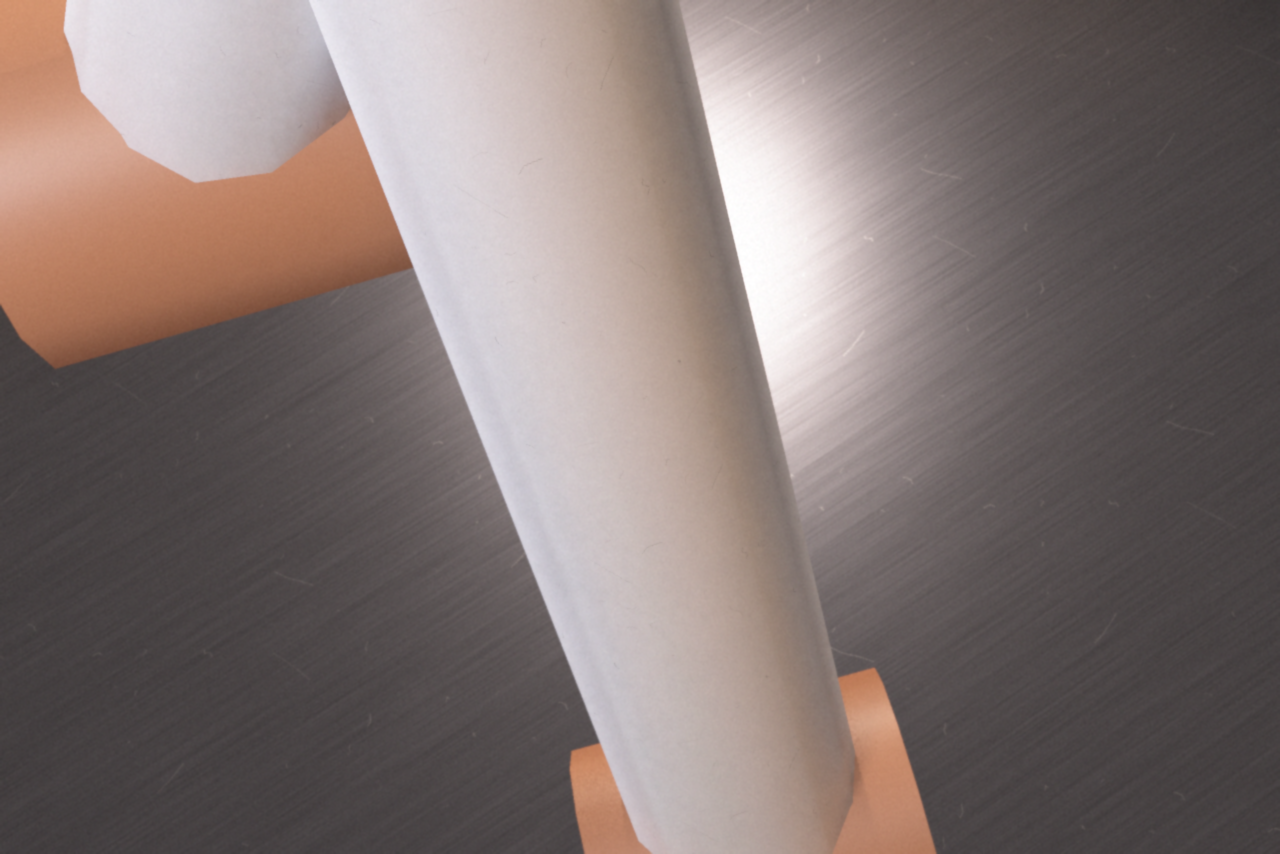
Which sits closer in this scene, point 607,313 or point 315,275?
point 607,313

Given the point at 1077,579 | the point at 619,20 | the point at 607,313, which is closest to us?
the point at 619,20

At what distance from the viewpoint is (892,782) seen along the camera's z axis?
65.7 cm

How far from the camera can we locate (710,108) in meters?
1.12

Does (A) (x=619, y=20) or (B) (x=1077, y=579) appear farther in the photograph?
(B) (x=1077, y=579)

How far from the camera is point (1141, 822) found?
2.887 ft

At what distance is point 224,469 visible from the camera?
41.50 inches

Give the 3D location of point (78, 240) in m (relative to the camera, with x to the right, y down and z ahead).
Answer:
(-0.134, -0.045, 0.491)

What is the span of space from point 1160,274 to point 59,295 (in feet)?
2.16

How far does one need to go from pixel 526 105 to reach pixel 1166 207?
685 mm

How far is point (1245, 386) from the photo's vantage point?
981mm

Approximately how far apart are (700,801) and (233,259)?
0.722 feet

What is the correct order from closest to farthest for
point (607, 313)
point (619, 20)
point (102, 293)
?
point (619, 20) → point (607, 313) → point (102, 293)

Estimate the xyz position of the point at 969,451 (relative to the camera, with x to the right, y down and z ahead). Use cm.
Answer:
(15.8, 1.2, 98.7)

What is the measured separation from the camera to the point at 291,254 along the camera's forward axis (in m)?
0.51

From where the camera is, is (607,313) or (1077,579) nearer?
(607,313)

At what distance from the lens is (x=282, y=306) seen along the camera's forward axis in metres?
1.10

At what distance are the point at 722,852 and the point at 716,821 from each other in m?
0.02

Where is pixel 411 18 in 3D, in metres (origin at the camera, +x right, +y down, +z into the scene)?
(-0.045, -0.081, 0.407)

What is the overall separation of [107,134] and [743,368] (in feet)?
0.53

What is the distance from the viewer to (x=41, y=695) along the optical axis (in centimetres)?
100.3

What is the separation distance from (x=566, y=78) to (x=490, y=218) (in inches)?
1.53

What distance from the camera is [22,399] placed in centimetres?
110.0
